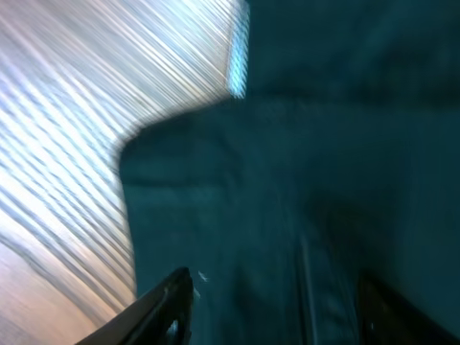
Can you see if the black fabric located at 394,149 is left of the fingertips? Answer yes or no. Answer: no
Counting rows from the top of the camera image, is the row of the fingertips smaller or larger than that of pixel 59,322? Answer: smaller
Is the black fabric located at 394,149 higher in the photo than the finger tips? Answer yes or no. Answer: yes
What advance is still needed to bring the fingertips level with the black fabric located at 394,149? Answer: 3.9 in
